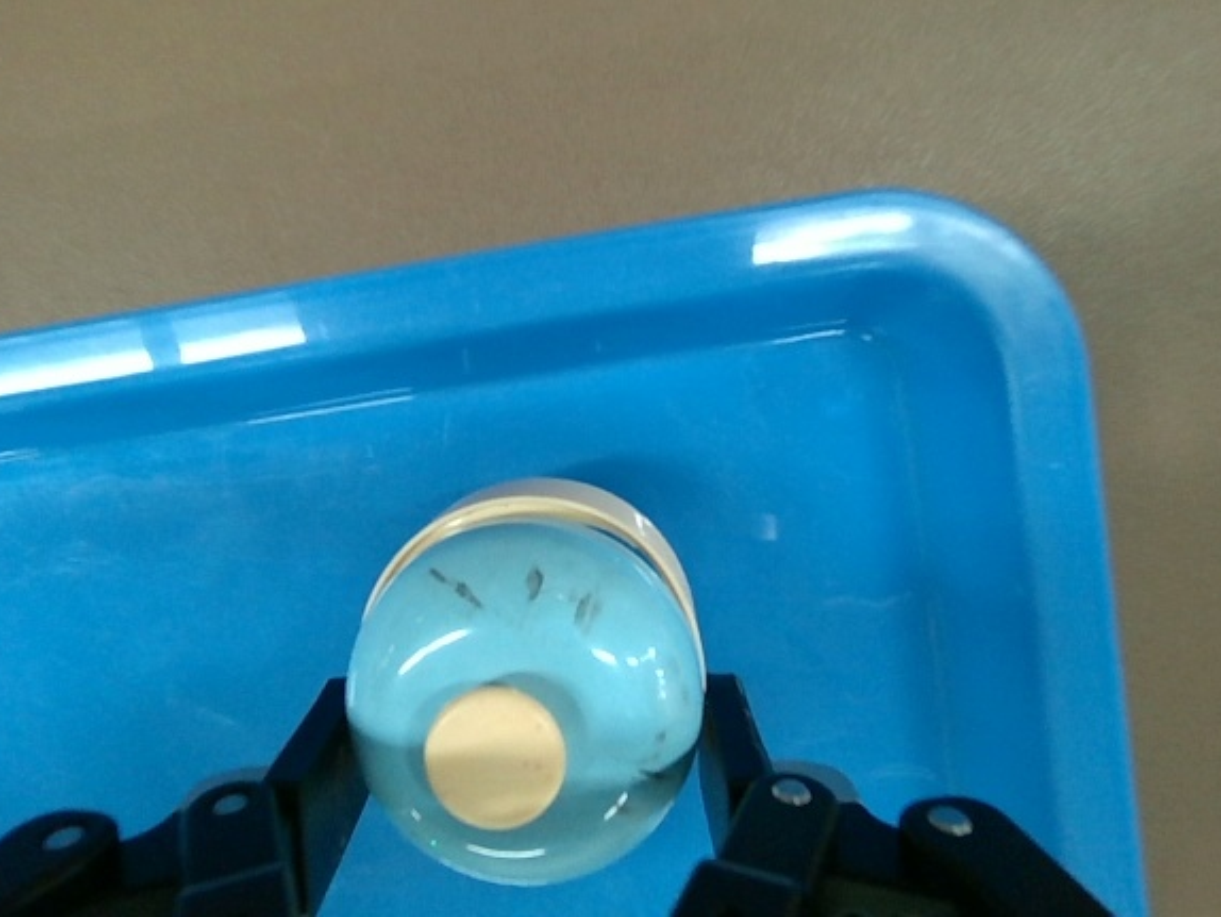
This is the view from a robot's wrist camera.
Edge to edge, the pale blue bell spans 0.057 m.
The pale blue bell is at a depth of 0.118 m.
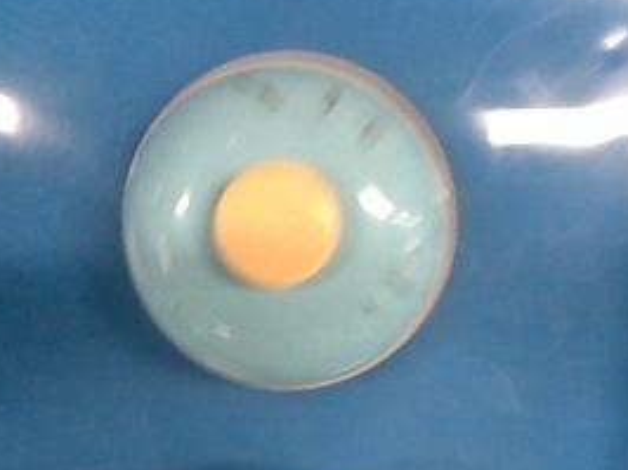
Edge to edge, the orange button spans 0.021 m.
The orange button is at a depth of 0.147 m.
